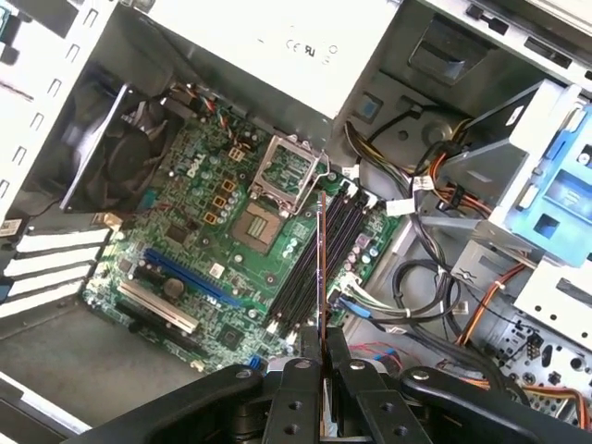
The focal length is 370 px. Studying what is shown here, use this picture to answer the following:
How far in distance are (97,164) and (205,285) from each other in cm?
16.1

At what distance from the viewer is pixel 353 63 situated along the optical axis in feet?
0.69

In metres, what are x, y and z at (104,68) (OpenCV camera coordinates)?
(-0.119, -0.097, 0.224)

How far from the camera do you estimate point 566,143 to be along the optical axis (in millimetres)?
200

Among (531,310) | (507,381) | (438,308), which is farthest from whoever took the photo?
(438,308)

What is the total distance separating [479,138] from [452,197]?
7.5cm

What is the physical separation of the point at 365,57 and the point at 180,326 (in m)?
0.29

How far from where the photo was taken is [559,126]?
0.658 ft

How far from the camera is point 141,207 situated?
0.37m

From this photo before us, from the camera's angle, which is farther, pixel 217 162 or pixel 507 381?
pixel 217 162

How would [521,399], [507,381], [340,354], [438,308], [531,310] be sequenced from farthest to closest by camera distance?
[438,308], [507,381], [521,399], [531,310], [340,354]

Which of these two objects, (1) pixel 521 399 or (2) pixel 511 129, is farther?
(1) pixel 521 399

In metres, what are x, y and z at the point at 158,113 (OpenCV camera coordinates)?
(-0.103, -0.084, 0.272)

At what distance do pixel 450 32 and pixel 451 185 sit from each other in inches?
6.27

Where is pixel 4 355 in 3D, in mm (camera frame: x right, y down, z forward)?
(-217, 96, 269)

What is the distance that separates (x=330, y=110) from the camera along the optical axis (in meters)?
0.21

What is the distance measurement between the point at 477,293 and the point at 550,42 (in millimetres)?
194

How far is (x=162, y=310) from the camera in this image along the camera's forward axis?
1.173 feet

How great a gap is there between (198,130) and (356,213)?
175 mm

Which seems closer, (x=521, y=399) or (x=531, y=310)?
(x=531, y=310)

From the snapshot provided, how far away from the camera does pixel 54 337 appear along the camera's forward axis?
31.3cm

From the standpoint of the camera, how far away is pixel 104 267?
373 millimetres

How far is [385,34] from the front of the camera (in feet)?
0.71
